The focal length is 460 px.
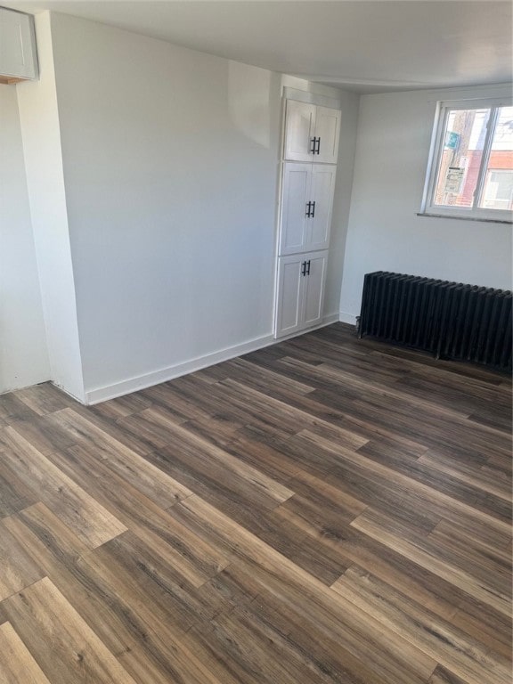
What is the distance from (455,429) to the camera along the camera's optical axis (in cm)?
311

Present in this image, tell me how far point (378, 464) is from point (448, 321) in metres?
1.98

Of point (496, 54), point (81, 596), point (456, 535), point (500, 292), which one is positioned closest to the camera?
point (81, 596)

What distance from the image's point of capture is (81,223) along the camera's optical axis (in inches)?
111

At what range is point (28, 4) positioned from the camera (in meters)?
2.30

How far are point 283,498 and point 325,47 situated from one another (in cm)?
265

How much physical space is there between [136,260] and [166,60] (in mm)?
1281

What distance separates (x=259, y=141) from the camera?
12.3 feet

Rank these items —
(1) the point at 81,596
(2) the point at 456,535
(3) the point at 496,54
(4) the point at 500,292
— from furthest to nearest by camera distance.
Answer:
1. (4) the point at 500,292
2. (3) the point at 496,54
3. (2) the point at 456,535
4. (1) the point at 81,596

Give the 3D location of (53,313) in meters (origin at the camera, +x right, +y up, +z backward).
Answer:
(-1.40, 0.19, -3.20)

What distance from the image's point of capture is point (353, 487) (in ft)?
8.10

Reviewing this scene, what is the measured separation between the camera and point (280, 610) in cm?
175

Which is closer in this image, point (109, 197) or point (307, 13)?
point (307, 13)

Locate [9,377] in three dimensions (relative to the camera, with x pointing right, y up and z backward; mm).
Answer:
(-1748, -249, -3285)

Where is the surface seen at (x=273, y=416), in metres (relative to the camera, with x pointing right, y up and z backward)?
(0.12, -0.51, -3.16)

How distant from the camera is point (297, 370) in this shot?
395 cm

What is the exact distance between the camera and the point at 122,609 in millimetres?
1721

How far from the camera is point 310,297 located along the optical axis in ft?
15.6

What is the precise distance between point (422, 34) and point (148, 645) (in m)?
3.09

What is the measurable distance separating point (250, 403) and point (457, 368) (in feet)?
6.54

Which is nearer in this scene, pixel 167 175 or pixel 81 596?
pixel 81 596

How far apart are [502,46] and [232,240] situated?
2137mm

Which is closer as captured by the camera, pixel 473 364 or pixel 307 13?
pixel 307 13
